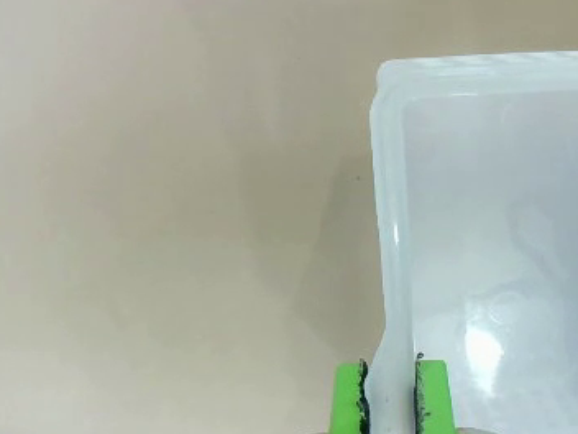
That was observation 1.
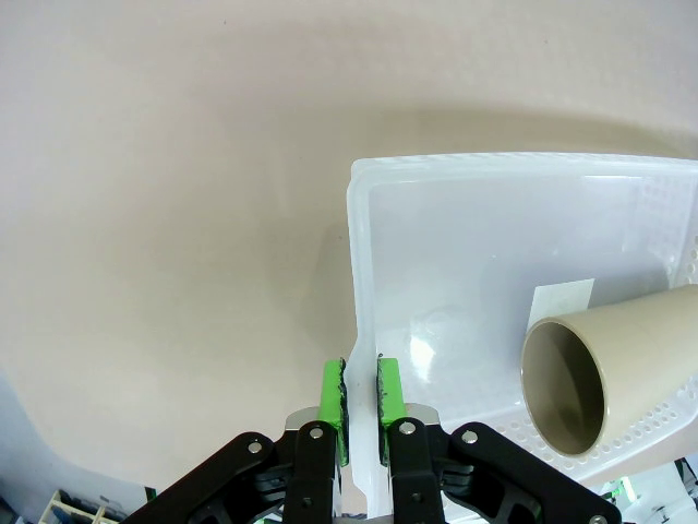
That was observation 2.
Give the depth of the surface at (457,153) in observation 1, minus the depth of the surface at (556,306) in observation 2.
-56 mm
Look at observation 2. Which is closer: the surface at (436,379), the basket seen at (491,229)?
The basket seen at (491,229)
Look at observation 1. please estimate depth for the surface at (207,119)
229 mm
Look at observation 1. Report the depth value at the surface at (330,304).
261 mm
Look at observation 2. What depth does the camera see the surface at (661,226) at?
208 mm
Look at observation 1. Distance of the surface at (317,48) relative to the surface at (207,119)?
50 mm
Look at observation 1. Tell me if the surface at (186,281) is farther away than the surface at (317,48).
Yes
